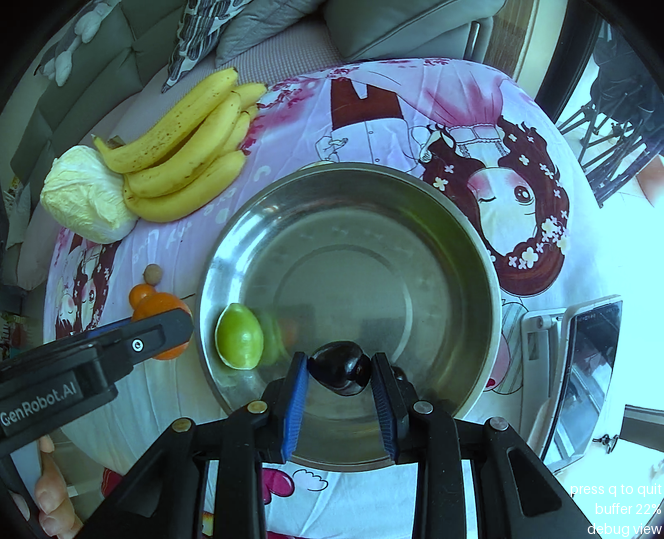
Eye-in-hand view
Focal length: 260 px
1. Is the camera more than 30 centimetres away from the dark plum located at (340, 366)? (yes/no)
No.
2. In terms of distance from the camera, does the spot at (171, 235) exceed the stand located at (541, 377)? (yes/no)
Yes.
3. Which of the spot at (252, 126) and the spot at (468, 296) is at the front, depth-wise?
The spot at (468, 296).
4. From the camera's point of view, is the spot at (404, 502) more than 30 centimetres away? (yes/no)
No.
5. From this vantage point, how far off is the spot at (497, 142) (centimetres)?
Approximately 19.4 centimetres.
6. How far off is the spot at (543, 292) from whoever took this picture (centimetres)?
Approximately 16.8 centimetres.
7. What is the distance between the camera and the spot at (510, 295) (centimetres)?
Approximately 17.3 centimetres.
